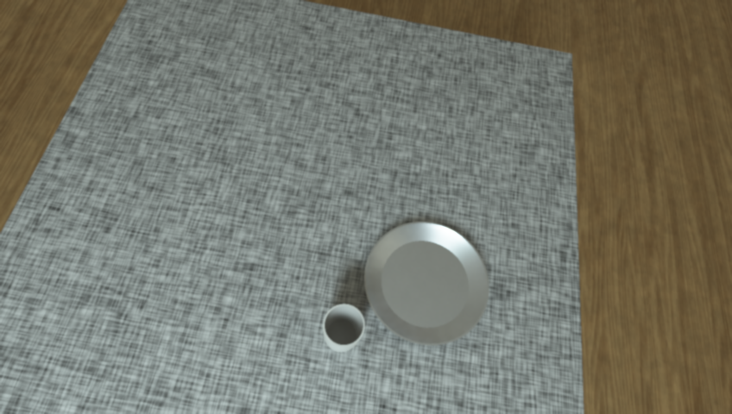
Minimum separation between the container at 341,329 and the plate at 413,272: 1.2 inches
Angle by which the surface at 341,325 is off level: 1 deg
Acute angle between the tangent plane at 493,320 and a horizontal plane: 0 deg
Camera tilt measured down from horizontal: 65 deg
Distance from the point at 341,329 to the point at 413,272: 5.4 inches
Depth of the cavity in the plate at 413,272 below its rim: 0.5 inches
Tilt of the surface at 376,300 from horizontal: 30 deg
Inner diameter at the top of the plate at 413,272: 7.1 inches
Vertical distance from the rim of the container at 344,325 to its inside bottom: 3.2 inches
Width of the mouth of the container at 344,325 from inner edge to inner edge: 1.9 inches
